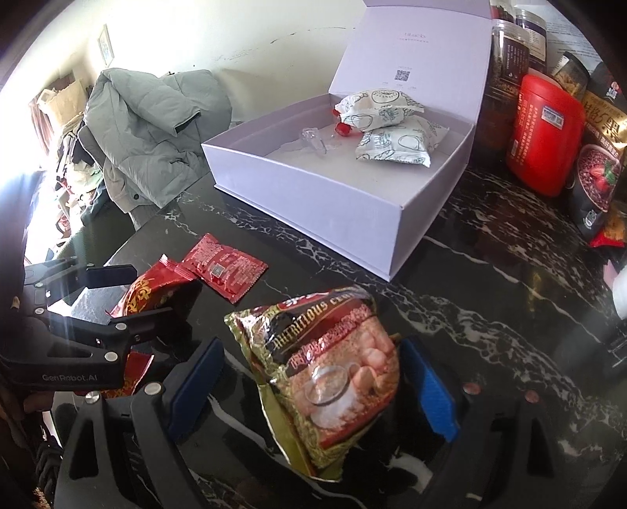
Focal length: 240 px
- Which is closer to the camera if you compare the spot at (227,162) and the green-gold cereal sachet @ (325,376)?
- the green-gold cereal sachet @ (325,376)
- Compute the depth of the spot at (364,459) in camera coordinates. No need to be exact.
- 9 centimeters
- depth from camera for the spot at (217,438)
No need to be exact.
- 10 centimeters
- I'm trying to tell which is farther from the camera, the spot at (396,110) or the spot at (409,428).
- the spot at (396,110)
